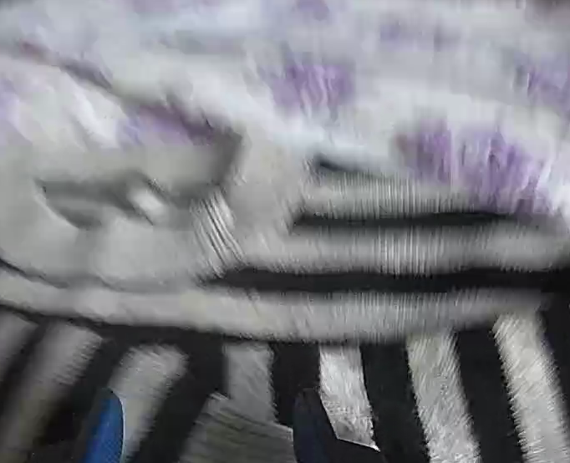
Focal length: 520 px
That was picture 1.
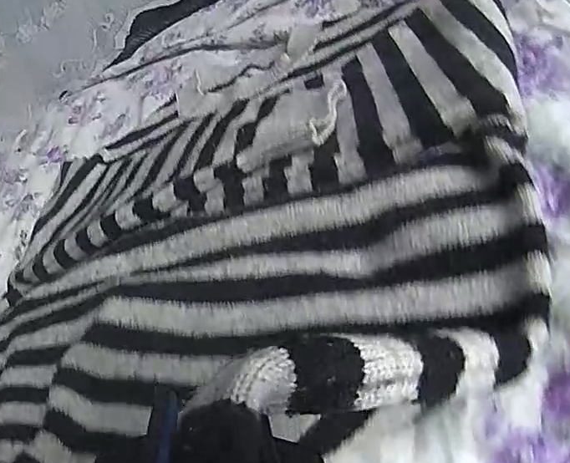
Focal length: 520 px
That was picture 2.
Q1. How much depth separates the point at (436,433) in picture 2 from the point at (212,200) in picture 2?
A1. 0.156 m.

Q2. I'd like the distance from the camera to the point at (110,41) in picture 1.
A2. 0.319 m.

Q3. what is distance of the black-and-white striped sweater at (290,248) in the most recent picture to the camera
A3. 0.233 m.

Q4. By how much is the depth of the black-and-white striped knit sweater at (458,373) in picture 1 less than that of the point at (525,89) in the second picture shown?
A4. 0.090 m.

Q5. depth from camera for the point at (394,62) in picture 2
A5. 0.294 m.

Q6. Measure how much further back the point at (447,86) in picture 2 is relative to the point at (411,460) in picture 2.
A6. 0.097 m.

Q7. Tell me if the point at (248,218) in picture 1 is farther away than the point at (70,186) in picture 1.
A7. No.

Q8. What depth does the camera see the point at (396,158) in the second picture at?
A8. 0.229 m.

